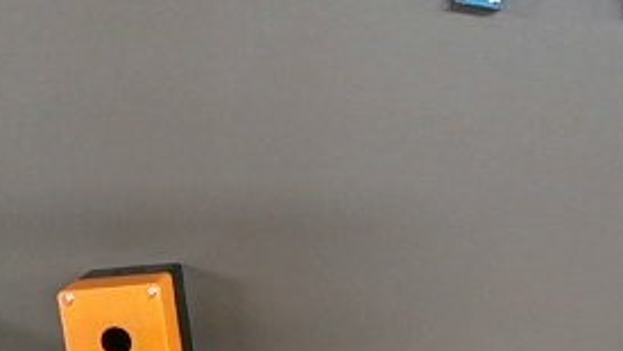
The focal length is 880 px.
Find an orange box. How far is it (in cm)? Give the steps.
Position in the image: (125, 313)
Opposite edges: (64, 336), (188, 326)
Apparent size = sqrt((188 - 64)**2 + (336 - 326)**2) = 124 px
Real size ~ 8.5 cm
Distance = focal length * real size / apparent size = 880 * 8.5 / 124 = 60.3 cm
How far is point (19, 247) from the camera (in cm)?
65.5
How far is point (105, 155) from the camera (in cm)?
64.1
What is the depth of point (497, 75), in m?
0.619
